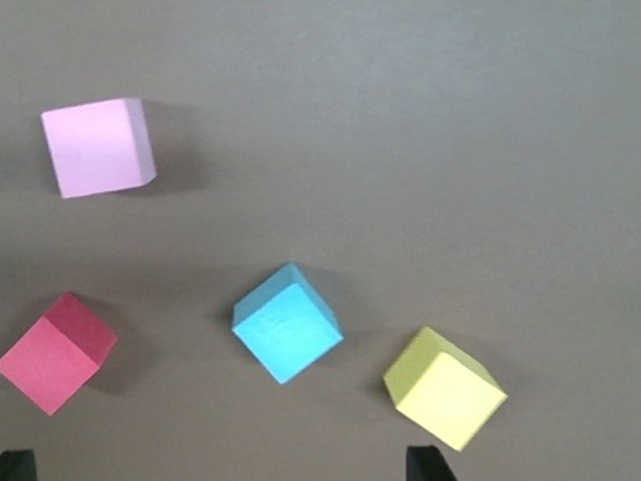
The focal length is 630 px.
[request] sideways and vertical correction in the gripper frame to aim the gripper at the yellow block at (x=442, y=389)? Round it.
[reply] The gripper should go 0.15 metres right and 0.10 metres down.
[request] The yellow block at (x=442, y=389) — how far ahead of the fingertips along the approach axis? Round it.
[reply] Roughly 0.31 metres.
